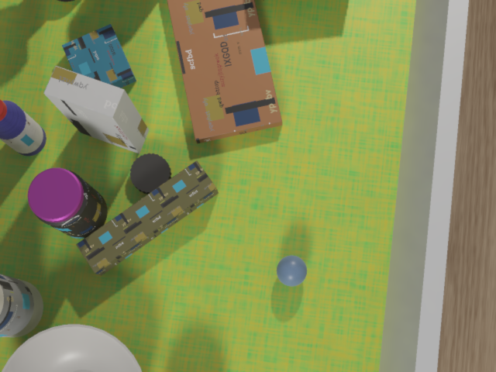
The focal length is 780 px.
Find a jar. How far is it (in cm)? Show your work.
Position in the image: (67, 202)
Edges: (54, 228), (81, 178)
Apparent size = √((81 − 54)² + (228 − 178)²) = 57 px
True size ≈ 6.8 cm
Depth = focal length × true size ÷ apparent size = 780 × 6.8 ÷ 57 = 93.1 cm
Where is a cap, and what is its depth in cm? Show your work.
Position in the image: (149, 172)
Edges: (132, 183), (165, 160)
Apparent size = √((165 − 132)² + (183 − 160)²) = 40 px
True size ≈ 5.4 cm
Depth = focal length × true size ÷ apparent size = 780 × 5.4 ÷ 40 = 105.3 cm
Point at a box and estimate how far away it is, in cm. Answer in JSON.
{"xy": [97, 108], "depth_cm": 91.0}
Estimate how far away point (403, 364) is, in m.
0.807
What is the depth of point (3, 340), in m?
1.033
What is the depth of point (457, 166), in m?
1.964
